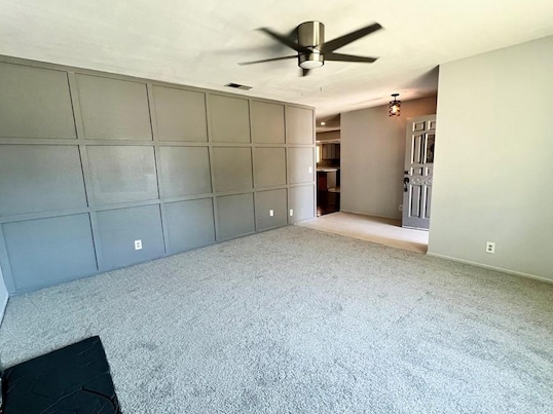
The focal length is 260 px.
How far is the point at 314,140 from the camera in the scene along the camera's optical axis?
563cm

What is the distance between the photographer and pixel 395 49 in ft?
8.76

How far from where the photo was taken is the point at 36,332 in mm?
2206

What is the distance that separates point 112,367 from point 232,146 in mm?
3334

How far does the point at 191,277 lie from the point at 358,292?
6.12ft

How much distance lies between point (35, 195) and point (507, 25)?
4831 mm

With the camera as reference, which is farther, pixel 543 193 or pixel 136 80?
pixel 136 80

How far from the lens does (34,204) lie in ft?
9.43

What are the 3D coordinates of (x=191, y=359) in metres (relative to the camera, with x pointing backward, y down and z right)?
(-1.80, 1.03, -0.57)

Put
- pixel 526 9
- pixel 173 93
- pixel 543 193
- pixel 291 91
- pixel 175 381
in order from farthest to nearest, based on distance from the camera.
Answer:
pixel 291 91
pixel 173 93
pixel 543 193
pixel 526 9
pixel 175 381

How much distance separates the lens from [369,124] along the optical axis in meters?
5.84

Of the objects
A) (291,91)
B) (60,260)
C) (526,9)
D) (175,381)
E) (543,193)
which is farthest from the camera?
(291,91)

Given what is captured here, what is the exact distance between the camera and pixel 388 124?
18.2 ft

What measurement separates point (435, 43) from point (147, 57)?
291cm

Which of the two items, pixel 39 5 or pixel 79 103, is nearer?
pixel 39 5

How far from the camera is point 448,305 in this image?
90.2 inches

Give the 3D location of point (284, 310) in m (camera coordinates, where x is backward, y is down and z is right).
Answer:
(-2.33, 0.92, 0.07)

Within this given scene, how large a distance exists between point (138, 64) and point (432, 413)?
12.7 ft

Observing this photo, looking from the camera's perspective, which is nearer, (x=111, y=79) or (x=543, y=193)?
(x=543, y=193)

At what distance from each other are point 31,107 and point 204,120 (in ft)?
6.22

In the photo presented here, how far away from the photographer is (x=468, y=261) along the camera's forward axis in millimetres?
3183

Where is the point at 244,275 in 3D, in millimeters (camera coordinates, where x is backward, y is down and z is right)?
(-3087, 806, -372)

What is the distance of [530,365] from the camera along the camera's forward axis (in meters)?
1.59
